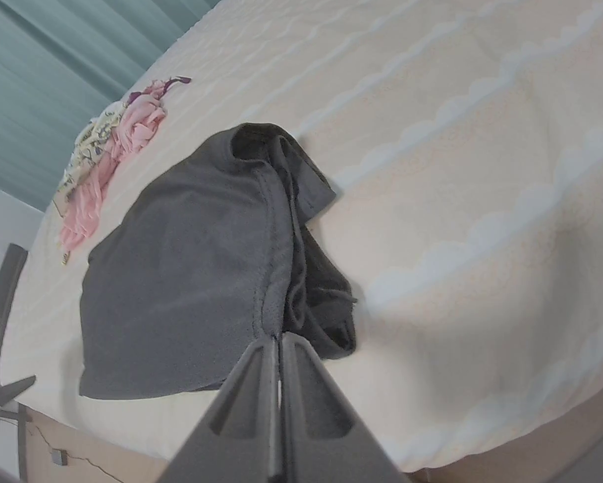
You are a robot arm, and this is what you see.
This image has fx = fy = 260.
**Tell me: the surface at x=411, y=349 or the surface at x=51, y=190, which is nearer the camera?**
the surface at x=411, y=349

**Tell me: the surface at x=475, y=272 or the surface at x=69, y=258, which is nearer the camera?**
the surface at x=475, y=272

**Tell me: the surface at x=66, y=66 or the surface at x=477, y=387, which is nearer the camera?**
the surface at x=477, y=387

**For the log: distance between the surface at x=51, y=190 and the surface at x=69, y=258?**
2.281 m

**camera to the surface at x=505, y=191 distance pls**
0.111 m

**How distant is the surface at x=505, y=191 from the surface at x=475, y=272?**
0.045 m

